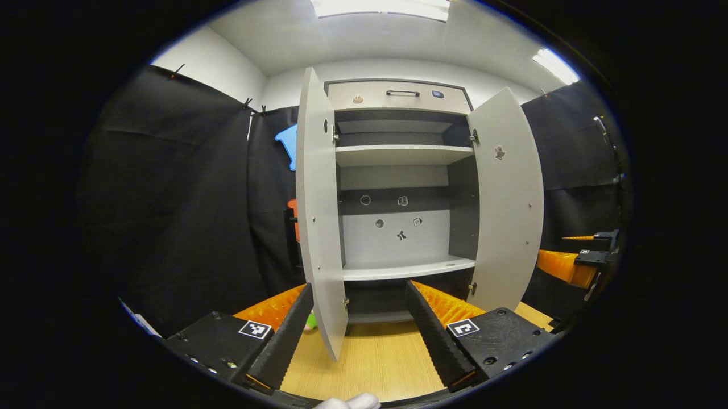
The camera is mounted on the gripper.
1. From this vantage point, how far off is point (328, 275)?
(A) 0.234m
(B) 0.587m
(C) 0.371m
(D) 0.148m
C
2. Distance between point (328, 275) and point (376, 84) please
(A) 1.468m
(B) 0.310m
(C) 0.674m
C
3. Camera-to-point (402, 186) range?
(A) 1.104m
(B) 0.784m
B
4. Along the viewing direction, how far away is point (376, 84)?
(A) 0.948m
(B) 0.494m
B
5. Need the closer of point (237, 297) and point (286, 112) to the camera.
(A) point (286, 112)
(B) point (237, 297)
B
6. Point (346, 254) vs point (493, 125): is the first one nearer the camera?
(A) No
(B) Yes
A
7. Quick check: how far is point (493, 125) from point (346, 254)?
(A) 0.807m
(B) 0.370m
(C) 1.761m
A
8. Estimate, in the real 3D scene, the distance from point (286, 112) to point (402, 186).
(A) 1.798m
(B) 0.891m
B
